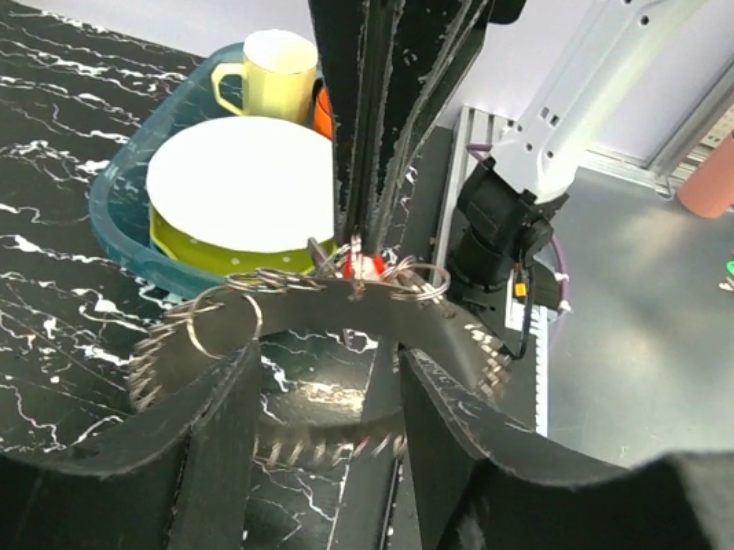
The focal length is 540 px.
Prompt: Is the white plate at (242, 183) to be moved right or left in the image to line up with the gripper, which stays still?
Response: right

Prompt: From the camera's perspective, does the yellow bowl at (220, 261) sit right or left of the hand?
Response: left

